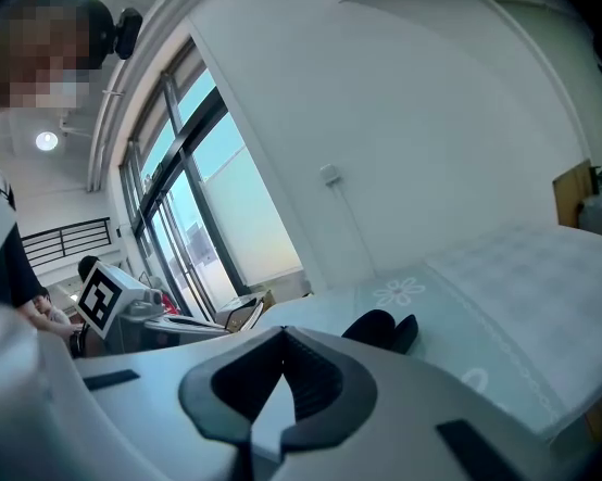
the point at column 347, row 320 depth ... 42.2 centimetres
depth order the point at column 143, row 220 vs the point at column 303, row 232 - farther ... The point at column 143, row 220
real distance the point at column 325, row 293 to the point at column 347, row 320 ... 25.9 centimetres
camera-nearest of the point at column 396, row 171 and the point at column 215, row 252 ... The point at column 396, row 171
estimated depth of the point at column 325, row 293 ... 68.0 centimetres
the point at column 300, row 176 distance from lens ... 88.7 centimetres
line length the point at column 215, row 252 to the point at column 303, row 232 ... 122.7 centimetres
